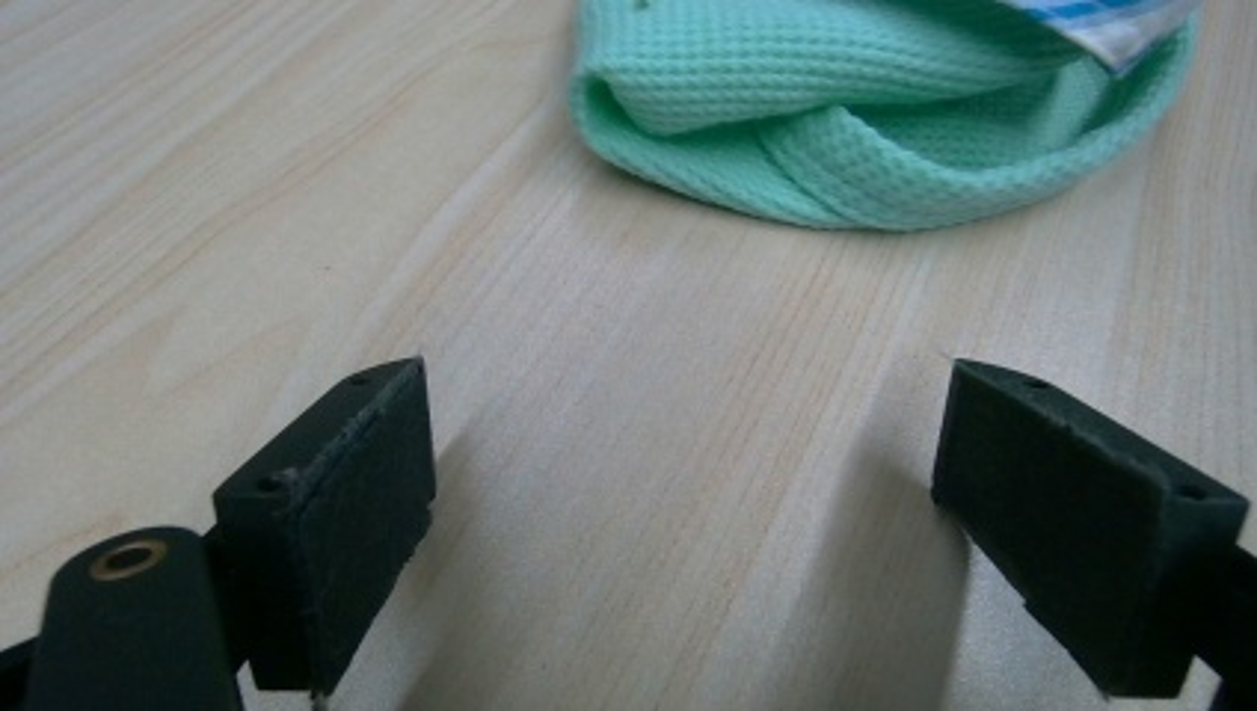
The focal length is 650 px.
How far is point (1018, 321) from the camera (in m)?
0.119
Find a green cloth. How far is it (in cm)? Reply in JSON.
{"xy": [884, 114], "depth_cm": 13.2}
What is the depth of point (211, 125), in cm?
14.1
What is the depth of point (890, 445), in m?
0.107
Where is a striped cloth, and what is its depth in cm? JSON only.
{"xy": [1125, 37], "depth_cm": 11.0}
